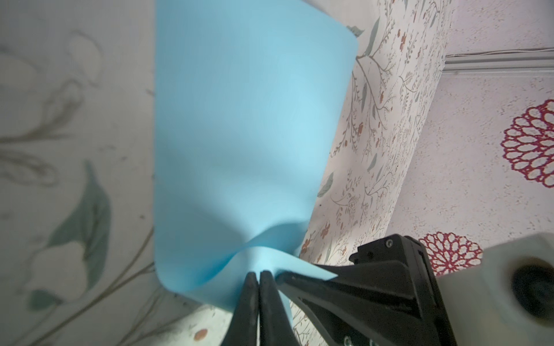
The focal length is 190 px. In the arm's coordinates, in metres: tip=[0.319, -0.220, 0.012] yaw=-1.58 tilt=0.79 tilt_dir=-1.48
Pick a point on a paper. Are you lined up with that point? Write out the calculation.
Paper: pixel (240, 120)
Going straight down, the gripper lands at: (242, 268)
Offset right in the picture ≈ 0.001 m
Offset up in the picture ≈ 0.072 m
Picture right, in the arm's axes = (cos(yaw), sin(yaw)) = (cos(-1.58), sin(-1.58)) = (-0.009, -1.000)
Picture up, in the arm's axes = (-sin(yaw), cos(yaw)) = (1.000, -0.009)
Move = offset right * picture right + offset up * picture up = 0.001 * (-0.009, -1.000) + 0.072 * (1.000, -0.009) = (0.072, -0.002) m
Target = tip + move = (0.319, -0.220) + (0.072, -0.002) = (0.391, -0.222) m
Distance to move = sqrt(0.072^2 + (-0.002)^2) = 0.072 m
Lined up (within 0.02 m)? 0.072 >= 0.02, so no
